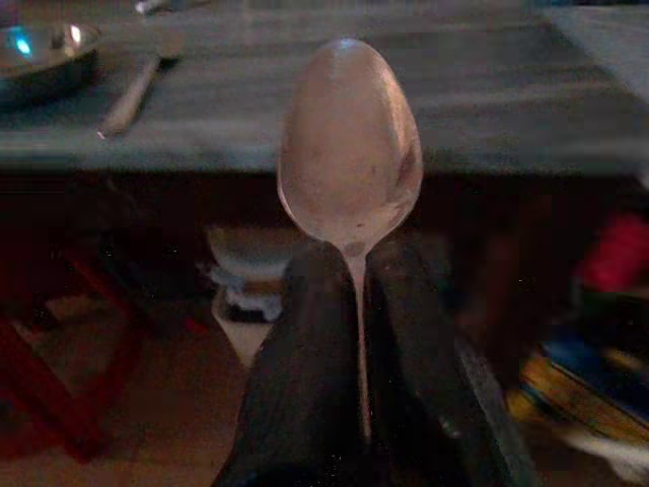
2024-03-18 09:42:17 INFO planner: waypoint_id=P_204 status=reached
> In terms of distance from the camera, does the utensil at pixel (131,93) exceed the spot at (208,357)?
no
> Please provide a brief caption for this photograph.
Gripper holding a spoon near a table
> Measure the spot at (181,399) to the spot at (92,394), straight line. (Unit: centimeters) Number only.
16.6
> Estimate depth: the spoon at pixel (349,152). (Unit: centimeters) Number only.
12.2
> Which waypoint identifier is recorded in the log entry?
P_204
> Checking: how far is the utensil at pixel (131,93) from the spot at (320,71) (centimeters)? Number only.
25.1
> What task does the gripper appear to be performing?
Picking up or moving a spoon
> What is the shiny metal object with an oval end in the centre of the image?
A spoon
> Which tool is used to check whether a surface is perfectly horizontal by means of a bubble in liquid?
A spirit level
